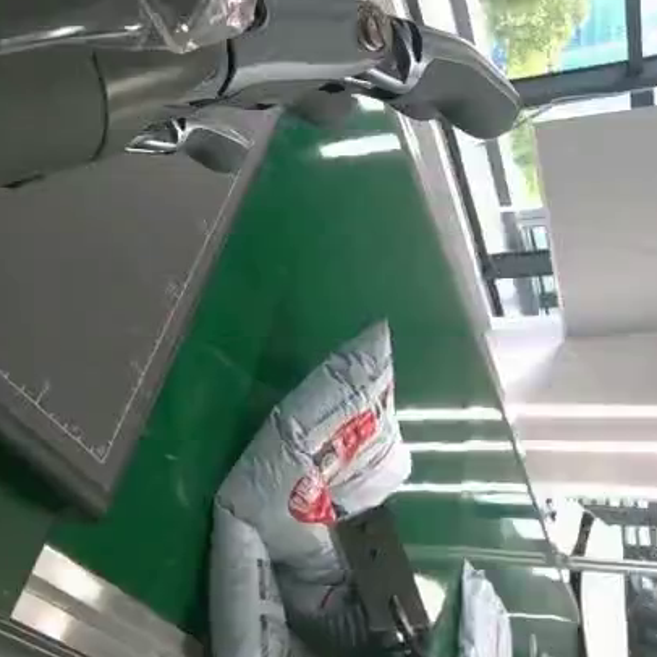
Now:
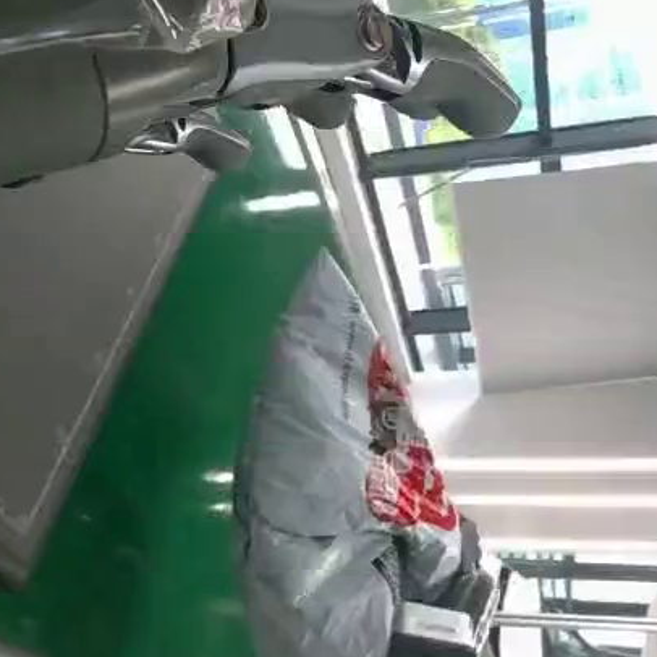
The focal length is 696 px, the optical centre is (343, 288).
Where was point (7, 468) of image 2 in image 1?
[82, 398]
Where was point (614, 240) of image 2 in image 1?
out of view
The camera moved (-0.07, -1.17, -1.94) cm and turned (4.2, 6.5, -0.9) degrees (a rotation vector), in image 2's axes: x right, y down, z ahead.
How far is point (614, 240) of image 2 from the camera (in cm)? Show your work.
In image 1: out of view, so can't triangulate
Estimated depth ≈ 273.2 cm
